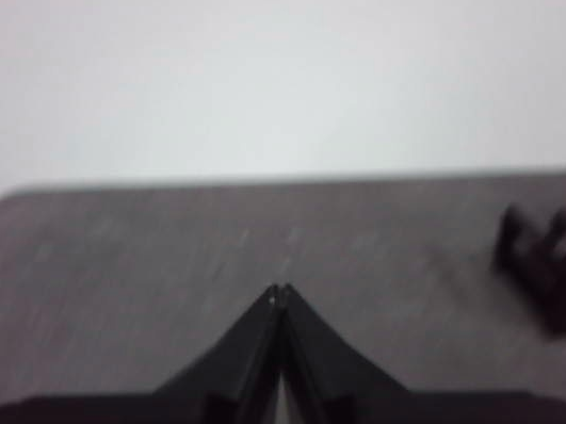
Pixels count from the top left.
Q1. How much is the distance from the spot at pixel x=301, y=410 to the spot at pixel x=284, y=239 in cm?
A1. 52.4 cm.

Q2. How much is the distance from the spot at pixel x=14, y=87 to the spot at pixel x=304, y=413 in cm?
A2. 76.2 cm.

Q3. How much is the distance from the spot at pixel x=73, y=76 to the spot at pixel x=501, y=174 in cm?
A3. 68.7 cm.

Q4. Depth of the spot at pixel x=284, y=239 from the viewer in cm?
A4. 61.8 cm.

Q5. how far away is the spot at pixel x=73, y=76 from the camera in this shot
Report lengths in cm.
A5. 70.4 cm.

